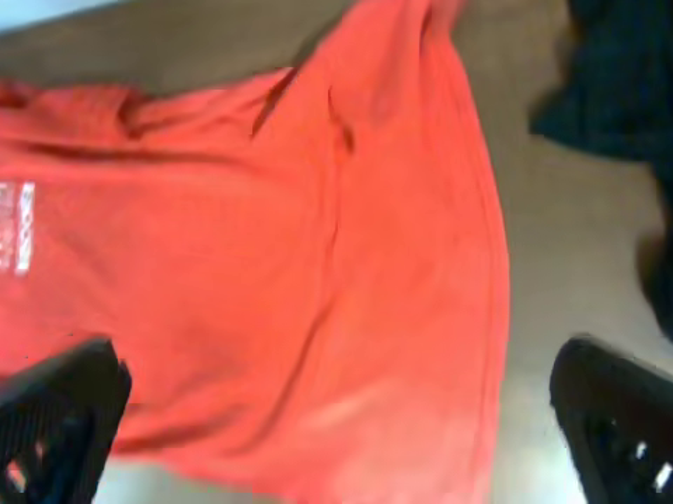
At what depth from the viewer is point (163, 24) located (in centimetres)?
47.3

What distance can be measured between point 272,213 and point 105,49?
26.3 cm

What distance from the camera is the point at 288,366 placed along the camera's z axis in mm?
438

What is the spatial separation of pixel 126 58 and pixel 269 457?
0.437 m

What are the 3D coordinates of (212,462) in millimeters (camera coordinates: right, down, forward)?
(-123, 209, 451)

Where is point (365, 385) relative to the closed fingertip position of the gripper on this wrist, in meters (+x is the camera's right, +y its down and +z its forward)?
(0.027, 0.090, 0.328)

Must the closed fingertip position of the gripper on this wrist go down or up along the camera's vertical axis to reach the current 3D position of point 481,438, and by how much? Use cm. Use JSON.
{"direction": "down", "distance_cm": 13.1}

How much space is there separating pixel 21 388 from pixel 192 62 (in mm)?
465

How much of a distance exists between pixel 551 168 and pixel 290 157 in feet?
0.779

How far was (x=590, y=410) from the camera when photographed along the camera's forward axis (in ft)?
0.295

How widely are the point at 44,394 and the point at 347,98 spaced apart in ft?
1.330

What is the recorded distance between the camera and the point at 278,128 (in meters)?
0.446

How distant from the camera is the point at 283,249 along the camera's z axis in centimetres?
44.2

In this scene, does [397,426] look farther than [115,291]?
No

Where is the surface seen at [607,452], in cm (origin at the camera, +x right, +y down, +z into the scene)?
(5.2, 3.9, 8.6)

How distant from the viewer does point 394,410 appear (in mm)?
417

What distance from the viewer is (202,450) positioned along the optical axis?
45.3 centimetres

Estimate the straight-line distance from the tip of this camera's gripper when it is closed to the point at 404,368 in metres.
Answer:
0.335

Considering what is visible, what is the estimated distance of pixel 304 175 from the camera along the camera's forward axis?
439 millimetres

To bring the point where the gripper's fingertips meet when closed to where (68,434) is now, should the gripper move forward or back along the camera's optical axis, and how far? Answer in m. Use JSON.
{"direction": "back", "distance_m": 0.021}

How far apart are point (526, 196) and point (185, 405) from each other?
0.382 metres

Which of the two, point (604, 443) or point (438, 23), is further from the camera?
point (438, 23)

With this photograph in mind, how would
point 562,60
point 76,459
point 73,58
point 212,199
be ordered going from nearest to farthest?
1. point 76,459
2. point 562,60
3. point 212,199
4. point 73,58

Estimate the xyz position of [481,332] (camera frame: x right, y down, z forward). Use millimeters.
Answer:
(129, 71, 403)

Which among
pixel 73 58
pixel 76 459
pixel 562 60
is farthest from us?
pixel 73 58

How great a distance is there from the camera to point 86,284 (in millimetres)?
486

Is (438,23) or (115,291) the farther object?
(115,291)
